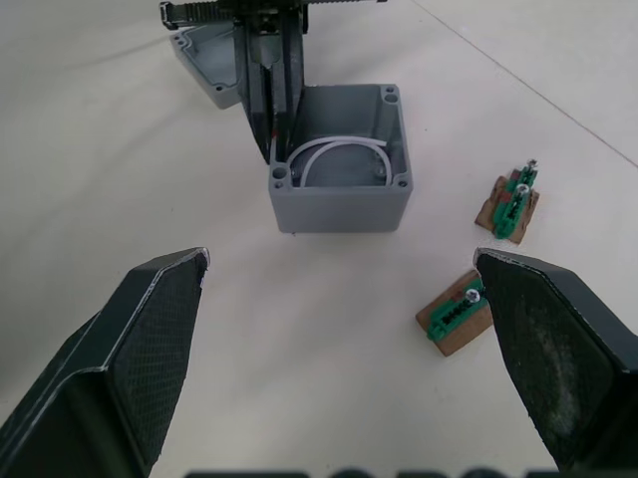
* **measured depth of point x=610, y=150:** 25 centimeters
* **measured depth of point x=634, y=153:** 25 centimeters
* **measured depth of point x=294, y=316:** 21 centimeters
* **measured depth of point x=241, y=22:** 18 centimeters
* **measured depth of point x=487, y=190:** 24 centimeters
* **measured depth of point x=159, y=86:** 30 centimeters
